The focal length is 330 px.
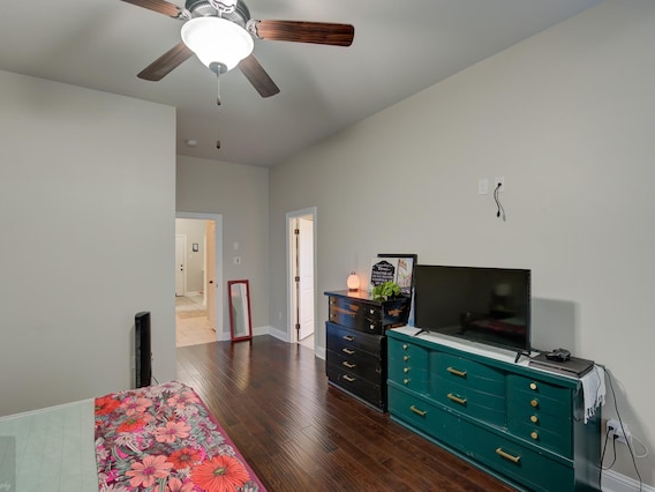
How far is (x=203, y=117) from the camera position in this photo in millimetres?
3754

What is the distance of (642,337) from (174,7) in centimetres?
309

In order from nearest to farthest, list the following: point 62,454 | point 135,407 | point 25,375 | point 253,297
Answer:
point 62,454, point 135,407, point 25,375, point 253,297

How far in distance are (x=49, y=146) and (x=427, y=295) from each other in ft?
11.8

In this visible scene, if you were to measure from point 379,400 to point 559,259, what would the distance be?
1.90 meters

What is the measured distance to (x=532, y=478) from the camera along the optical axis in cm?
201

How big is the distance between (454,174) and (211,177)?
13.3 feet

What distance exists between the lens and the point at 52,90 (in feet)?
9.65

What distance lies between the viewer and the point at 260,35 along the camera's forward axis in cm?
176

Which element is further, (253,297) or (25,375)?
(253,297)

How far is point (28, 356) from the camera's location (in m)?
2.77

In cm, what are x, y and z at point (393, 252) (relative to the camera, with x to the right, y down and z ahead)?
(71, 7, 356)

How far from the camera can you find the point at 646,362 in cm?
194

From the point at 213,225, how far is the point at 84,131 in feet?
9.20

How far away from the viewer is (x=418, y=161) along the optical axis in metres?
3.31

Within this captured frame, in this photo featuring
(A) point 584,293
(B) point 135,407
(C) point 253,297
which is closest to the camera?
(B) point 135,407

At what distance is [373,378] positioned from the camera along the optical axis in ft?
10.3

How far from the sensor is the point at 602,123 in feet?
6.96

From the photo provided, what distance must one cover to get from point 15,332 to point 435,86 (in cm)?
431

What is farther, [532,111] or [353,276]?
[353,276]

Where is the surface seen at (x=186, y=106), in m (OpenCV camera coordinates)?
(-1.51, -1.49, 3.48)

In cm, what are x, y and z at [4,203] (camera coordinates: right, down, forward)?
(-275, -36, 272)

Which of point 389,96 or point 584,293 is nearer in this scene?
point 584,293
